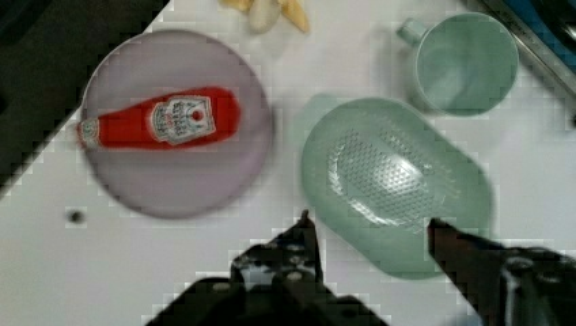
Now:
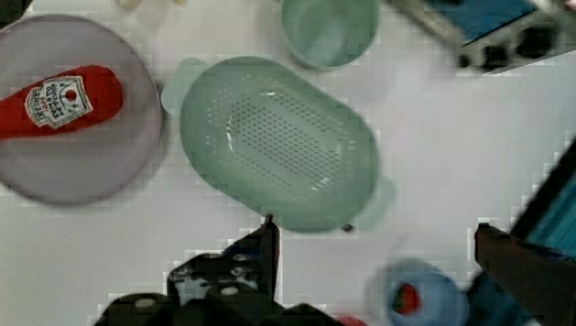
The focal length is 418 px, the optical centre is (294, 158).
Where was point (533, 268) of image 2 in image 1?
on the gripper
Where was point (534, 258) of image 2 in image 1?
on the gripper
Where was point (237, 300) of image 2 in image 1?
on the gripper
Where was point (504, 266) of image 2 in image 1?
on the gripper
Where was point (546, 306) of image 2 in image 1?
on the gripper
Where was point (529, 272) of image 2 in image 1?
on the gripper
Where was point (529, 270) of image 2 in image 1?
on the gripper
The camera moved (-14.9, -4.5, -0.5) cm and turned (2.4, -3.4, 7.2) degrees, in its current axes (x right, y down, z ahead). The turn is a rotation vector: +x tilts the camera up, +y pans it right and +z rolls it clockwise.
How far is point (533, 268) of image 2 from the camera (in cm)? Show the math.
Match in image 1: it moves with the camera, so can't triangulate
Estimated depth: about 13.3 cm
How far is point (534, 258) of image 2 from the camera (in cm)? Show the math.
Match in image 1: it moves with the camera, so can't triangulate
Estimated depth: about 13.2 cm
